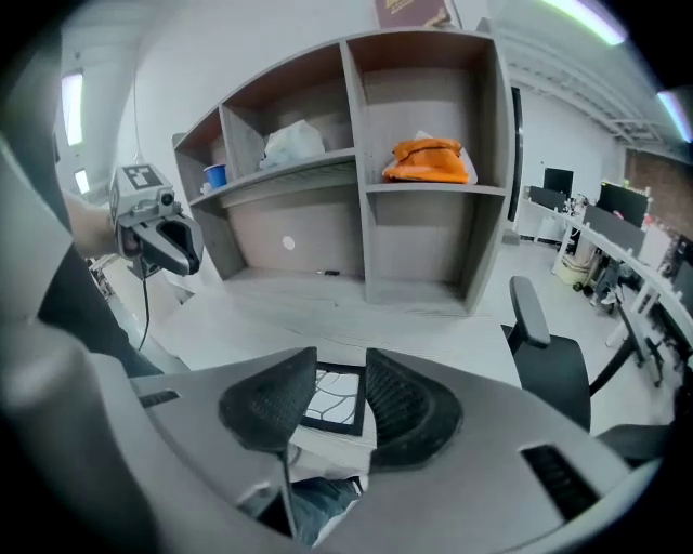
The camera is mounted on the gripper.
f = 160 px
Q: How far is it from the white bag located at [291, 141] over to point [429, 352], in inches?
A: 19.9
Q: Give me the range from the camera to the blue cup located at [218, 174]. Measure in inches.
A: 15.4
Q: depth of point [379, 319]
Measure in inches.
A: 14.6
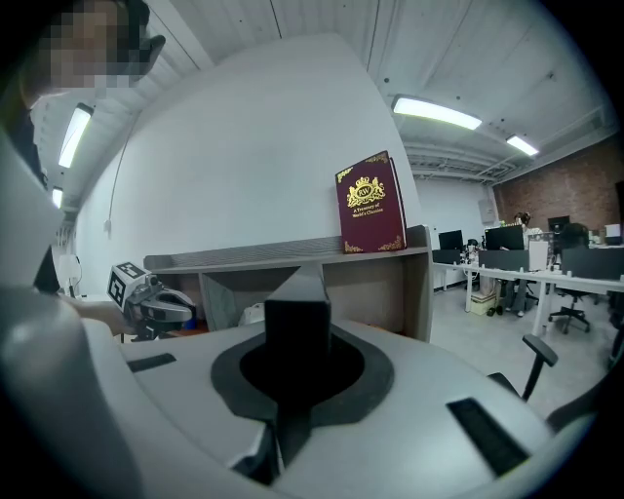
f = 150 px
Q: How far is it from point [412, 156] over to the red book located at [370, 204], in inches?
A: 130.2
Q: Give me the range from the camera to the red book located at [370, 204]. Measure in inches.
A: 12.4
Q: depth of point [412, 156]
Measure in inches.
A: 92.7
